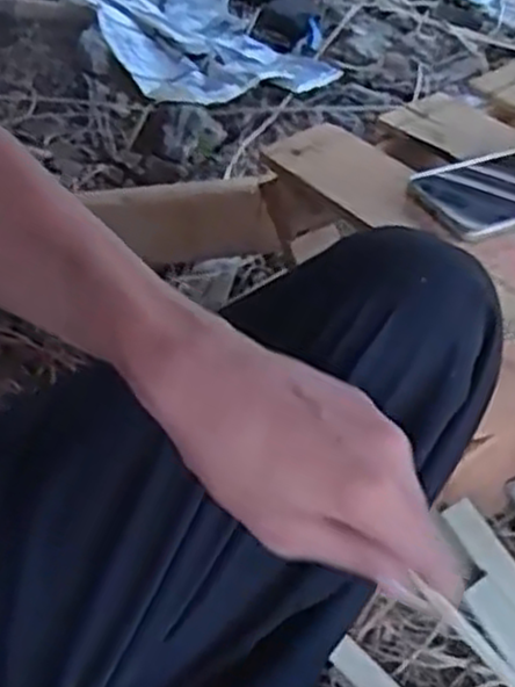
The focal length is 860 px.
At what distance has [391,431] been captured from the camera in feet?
1.122

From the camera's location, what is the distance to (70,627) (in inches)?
17.88

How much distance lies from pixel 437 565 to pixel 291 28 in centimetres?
123.3

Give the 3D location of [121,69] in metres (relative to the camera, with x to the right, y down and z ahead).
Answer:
(-0.194, -0.392, 1.237)

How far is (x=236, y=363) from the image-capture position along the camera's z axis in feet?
1.143

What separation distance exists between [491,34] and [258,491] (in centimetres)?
131.5

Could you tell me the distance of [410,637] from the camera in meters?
0.707

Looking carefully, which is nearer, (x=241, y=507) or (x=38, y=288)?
(x=241, y=507)

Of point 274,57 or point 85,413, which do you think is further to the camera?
point 274,57

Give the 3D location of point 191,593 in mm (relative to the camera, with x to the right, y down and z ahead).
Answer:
(-34, 131, 450)

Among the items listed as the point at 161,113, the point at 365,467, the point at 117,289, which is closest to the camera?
the point at 365,467

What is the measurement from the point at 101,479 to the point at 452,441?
0.193 metres

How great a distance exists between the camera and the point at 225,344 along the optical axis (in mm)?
355

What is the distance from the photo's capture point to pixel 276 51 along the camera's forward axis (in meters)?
1.365

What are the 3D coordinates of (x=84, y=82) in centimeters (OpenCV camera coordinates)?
(-24.4, -36.7, 122.4)

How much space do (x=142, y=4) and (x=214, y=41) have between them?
0.147m

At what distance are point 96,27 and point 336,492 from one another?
111.3cm

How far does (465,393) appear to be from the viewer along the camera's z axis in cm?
40.8

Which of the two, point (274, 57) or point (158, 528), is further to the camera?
point (274, 57)

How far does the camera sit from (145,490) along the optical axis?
476mm

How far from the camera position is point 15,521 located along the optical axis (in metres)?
0.468

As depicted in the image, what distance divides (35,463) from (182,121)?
0.771 m

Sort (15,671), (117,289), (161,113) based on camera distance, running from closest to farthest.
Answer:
(117,289) → (15,671) → (161,113)
